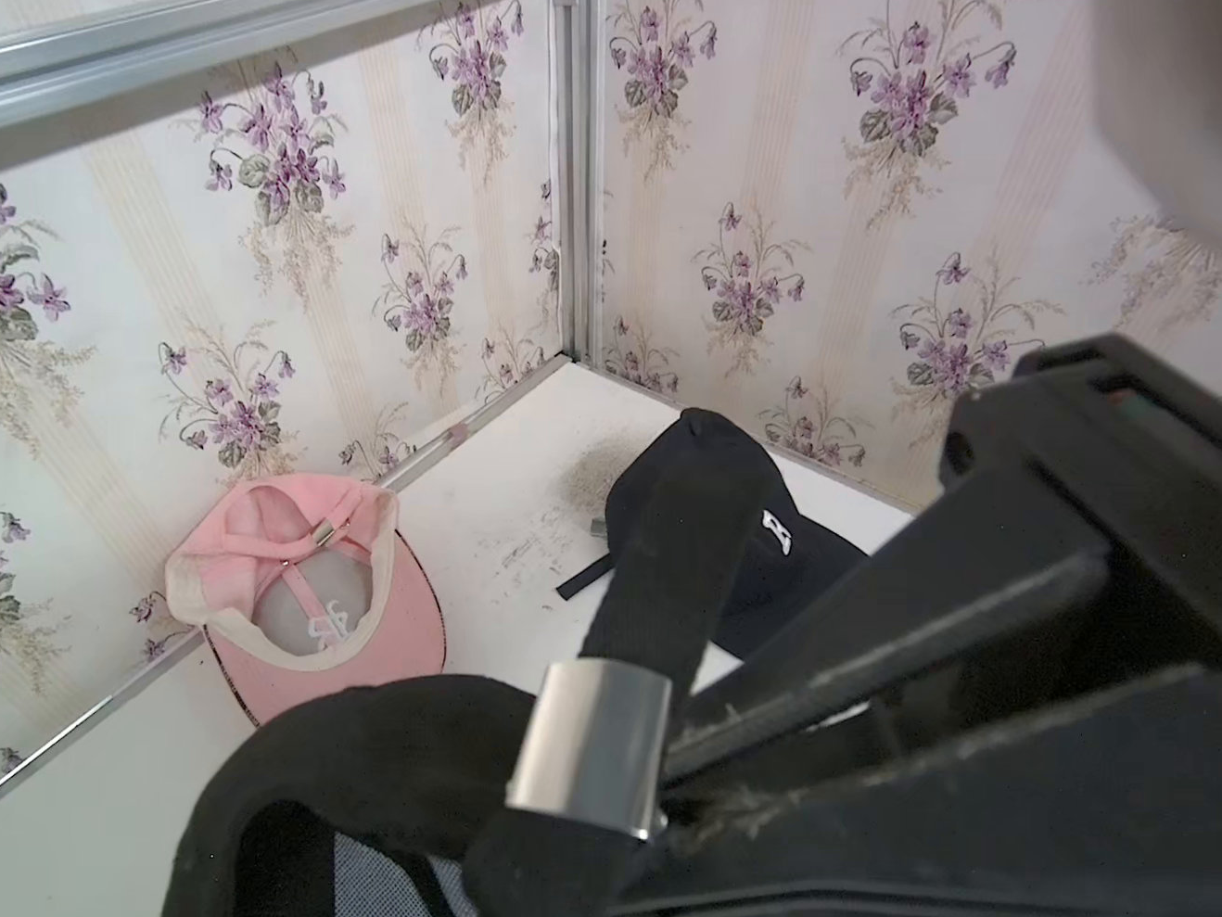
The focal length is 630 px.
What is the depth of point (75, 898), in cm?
42.0
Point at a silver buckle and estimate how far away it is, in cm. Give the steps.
Location: (591, 750)
Endpoints: (528, 725), (661, 757)
Span in the image = √((661 − 528)² + (757 − 725)²) = 137 px
Real span ≈ 1.8 cm
Distance = focal length × real span ÷ span in the image = 630 × 1.8 ÷ 137 = 8.3 cm
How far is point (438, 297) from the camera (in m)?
0.67
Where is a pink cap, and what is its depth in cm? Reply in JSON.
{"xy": [350, 627], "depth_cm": 54.4}
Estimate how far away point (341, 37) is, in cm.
48.3
